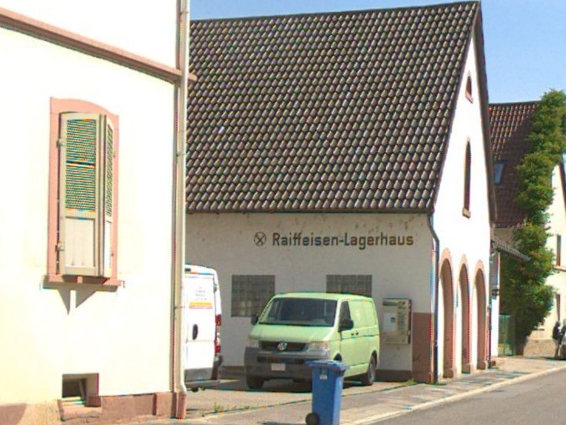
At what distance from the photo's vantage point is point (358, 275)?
108 feet

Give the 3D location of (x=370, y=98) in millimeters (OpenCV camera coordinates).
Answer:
(2321, -2879, 35976)

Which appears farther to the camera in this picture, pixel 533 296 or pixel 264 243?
pixel 533 296

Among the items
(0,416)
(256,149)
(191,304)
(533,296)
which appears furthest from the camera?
(533,296)

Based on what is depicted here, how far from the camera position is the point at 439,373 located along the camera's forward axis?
34.8 metres

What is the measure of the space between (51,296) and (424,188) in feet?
55.7

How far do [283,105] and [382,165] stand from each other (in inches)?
185

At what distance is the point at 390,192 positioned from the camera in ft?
106

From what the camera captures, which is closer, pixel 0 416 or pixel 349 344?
pixel 0 416

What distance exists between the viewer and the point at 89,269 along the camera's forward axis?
16716 mm

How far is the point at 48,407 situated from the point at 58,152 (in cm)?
290

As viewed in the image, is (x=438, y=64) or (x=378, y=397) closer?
(x=378, y=397)

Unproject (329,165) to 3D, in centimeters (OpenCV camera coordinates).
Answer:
(118, -111, 3391)

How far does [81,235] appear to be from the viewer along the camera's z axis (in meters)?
16.7

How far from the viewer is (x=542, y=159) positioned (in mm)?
57994

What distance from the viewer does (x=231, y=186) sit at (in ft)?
113

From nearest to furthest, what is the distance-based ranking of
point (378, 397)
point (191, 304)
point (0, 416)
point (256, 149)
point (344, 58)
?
point (0, 416), point (191, 304), point (378, 397), point (256, 149), point (344, 58)

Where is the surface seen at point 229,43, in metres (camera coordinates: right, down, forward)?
(-1.52, -4.68, 40.30)

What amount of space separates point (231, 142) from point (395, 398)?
1152 cm

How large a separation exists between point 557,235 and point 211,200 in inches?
1239

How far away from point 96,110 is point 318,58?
21390 mm

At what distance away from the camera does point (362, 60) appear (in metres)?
37.5

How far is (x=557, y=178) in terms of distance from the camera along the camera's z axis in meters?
62.2
